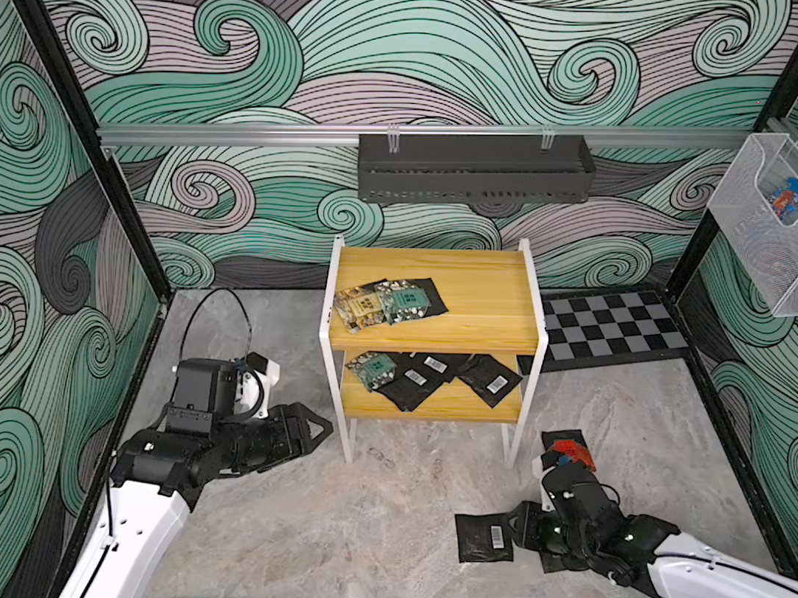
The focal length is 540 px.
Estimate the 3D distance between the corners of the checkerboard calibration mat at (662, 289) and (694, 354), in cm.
16.3
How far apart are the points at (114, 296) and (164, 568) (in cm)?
54.1
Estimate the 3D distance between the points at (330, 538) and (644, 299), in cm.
82.8
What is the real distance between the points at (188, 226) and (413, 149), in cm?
53.4
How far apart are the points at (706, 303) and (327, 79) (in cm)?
90.6
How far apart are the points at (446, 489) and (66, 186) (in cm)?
83.9
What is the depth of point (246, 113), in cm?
96.2
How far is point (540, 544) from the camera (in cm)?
76.2
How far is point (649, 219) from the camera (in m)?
1.142
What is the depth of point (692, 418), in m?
1.023
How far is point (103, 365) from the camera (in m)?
1.038
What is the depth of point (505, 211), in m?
1.129
